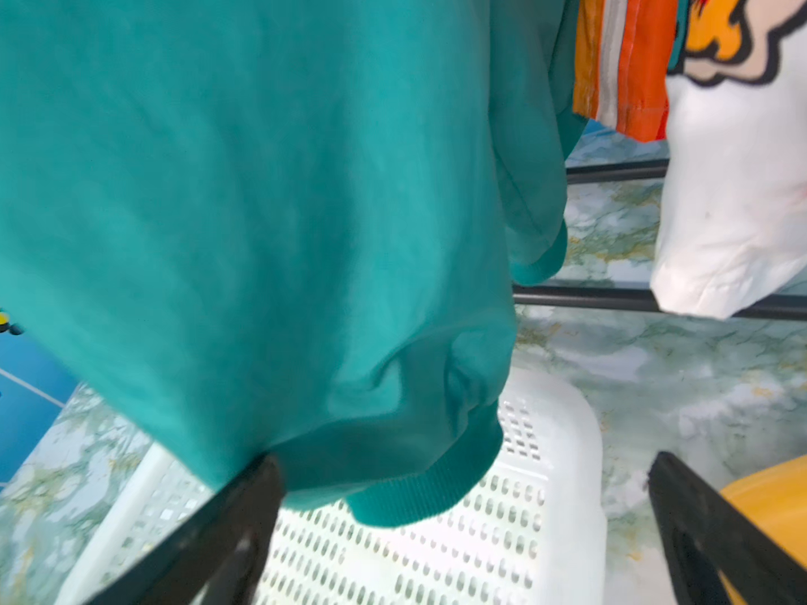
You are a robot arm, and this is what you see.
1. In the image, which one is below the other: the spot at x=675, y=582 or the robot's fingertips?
the spot at x=675, y=582
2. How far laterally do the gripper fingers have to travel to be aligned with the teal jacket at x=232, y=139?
left by 0.040 m
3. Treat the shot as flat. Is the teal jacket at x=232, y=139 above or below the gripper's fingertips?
above
